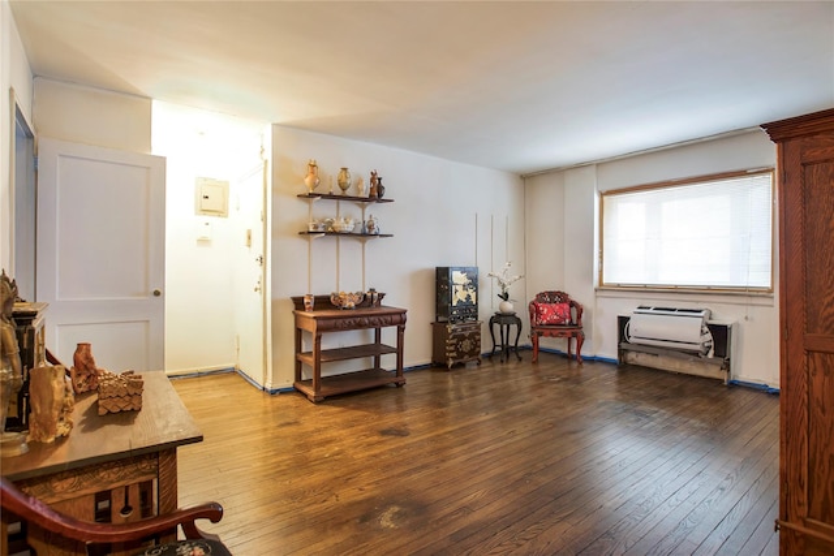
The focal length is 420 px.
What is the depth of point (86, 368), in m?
1.630
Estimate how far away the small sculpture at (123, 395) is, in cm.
145.4
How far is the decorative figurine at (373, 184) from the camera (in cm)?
466.4
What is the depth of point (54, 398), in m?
1.166
